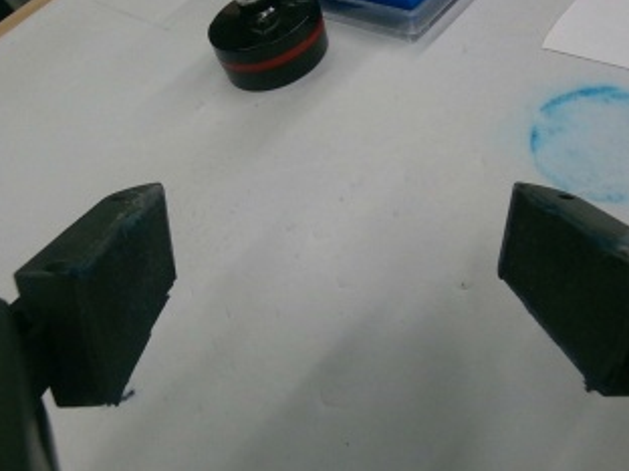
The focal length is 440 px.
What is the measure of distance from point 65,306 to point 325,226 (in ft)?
0.315

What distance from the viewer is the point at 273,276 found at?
0.481 feet

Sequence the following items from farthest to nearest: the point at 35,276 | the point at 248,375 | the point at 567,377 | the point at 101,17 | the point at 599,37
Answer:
the point at 101,17 → the point at 599,37 → the point at 248,375 → the point at 567,377 → the point at 35,276

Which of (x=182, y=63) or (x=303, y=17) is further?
(x=182, y=63)

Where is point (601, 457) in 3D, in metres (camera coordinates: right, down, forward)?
(0.065, 0.050, 0.097)

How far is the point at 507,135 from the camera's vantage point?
0.498 feet

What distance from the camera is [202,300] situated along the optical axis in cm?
14.9

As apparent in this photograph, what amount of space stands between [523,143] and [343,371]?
3.80 inches

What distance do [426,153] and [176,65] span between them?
153mm

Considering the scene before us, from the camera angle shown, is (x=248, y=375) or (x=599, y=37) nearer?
(x=248, y=375)

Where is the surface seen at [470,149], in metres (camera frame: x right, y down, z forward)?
(0.054, -0.030, 0.153)

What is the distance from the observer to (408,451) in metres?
0.108

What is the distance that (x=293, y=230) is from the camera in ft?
0.508

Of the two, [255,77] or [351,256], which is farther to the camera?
[255,77]

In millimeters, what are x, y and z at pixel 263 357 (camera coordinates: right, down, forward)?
(-16, 37, 132)

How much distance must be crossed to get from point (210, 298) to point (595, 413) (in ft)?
0.373

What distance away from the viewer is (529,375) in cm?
11.0

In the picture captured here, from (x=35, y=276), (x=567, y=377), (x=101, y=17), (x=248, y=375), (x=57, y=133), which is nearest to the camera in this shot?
(x=35, y=276)

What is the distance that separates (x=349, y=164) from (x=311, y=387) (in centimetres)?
8.2

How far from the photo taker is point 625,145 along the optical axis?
137 mm

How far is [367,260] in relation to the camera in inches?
5.52

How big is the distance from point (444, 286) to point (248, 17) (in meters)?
0.143

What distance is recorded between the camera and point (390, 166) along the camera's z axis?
0.521 feet
